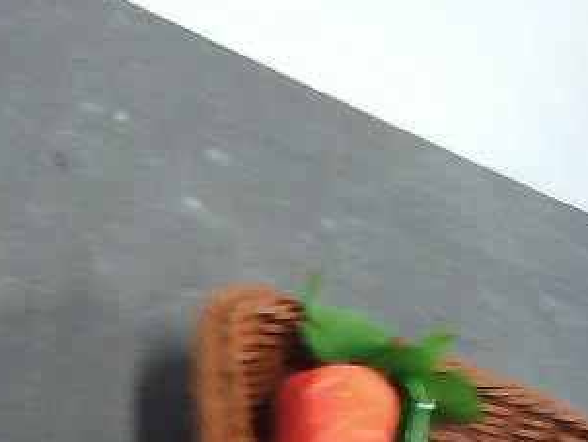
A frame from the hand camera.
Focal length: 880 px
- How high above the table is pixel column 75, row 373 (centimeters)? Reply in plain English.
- Its height is 0.0 cm.
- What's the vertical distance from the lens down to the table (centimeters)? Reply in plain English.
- It's 22.6 cm up.
